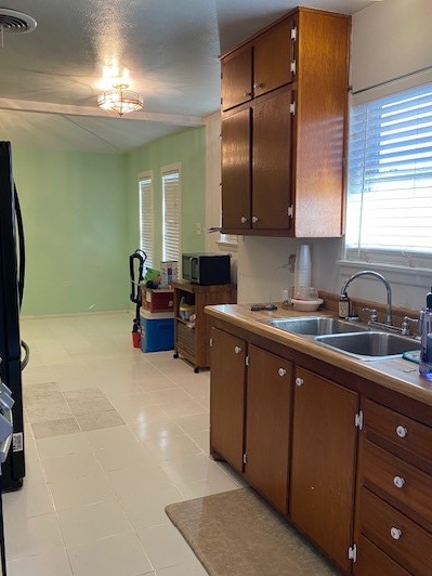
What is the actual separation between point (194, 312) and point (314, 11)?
3.04 metres

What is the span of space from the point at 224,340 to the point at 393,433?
1.30m

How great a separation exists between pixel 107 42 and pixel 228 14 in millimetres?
823

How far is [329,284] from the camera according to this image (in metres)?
3.01

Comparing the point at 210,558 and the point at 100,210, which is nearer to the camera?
the point at 210,558

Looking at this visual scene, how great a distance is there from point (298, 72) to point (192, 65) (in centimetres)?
125

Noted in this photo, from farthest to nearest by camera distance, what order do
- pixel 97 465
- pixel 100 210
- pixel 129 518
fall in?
1. pixel 100 210
2. pixel 97 465
3. pixel 129 518

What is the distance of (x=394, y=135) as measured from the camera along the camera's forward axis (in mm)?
2541

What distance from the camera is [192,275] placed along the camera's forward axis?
5.07m

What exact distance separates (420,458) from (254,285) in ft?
7.44

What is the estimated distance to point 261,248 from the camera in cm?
369

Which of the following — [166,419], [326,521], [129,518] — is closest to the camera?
[326,521]

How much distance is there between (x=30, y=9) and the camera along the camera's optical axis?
266 centimetres

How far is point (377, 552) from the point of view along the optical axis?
1825 mm

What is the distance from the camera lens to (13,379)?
274cm

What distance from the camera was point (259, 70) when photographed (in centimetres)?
299

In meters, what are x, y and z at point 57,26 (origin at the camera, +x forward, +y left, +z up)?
(2.89, 0.88, 1.45)

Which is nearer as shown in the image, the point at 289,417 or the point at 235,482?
the point at 289,417

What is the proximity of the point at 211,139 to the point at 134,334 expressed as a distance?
2301mm

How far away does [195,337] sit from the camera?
4956 millimetres

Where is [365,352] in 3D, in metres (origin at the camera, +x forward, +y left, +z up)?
(2.46, -0.70, -0.30)

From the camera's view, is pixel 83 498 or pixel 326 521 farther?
pixel 83 498

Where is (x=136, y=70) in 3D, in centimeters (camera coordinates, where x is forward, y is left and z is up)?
(377, 57, 157)
